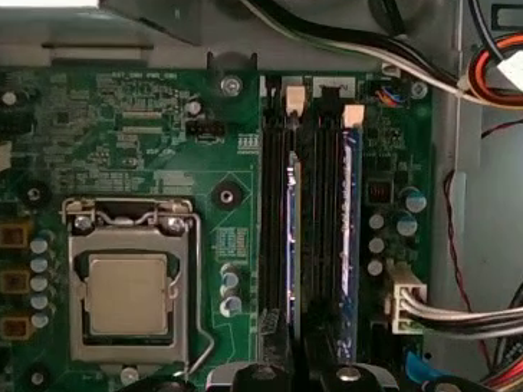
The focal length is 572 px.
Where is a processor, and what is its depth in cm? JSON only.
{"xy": [130, 296], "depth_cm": 21.9}
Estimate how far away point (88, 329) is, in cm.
22.3
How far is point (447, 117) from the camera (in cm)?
23.1
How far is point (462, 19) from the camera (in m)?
0.227
